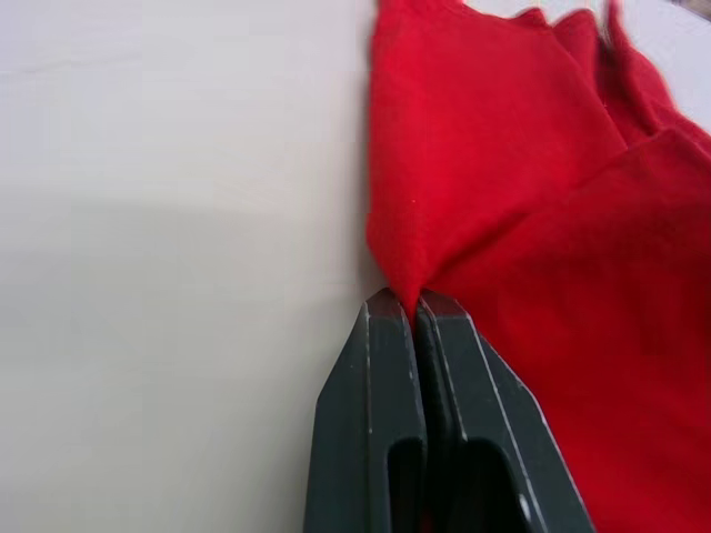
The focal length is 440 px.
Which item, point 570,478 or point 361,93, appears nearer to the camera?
point 570,478

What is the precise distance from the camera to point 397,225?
0.097 metres

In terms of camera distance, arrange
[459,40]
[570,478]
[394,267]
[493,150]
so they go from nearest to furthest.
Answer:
[570,478]
[394,267]
[493,150]
[459,40]

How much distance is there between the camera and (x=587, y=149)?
0.497 feet

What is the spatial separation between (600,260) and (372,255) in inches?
2.16

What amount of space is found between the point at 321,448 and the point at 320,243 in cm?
6.0

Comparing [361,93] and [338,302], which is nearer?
[338,302]

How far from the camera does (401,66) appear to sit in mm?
155

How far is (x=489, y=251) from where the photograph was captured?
0.338ft

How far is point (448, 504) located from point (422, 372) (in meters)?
0.019

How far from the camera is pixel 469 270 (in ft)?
0.326

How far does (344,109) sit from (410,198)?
6.1 centimetres

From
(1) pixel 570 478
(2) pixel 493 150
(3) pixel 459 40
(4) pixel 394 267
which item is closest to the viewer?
(1) pixel 570 478

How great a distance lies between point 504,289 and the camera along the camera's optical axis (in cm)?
9.8

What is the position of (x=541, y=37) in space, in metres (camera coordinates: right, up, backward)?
(0.086, 0.106, -0.201)

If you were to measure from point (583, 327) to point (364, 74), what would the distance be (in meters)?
0.120

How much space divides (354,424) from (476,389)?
0.059ft

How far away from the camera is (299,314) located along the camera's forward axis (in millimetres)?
97

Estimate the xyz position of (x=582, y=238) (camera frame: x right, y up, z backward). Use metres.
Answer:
(0.055, 0.007, -0.105)

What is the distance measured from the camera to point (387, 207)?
0.341 ft

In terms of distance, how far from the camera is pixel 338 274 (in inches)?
4.14

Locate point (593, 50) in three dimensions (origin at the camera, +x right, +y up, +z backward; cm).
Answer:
(11.7, 10.6, -21.1)
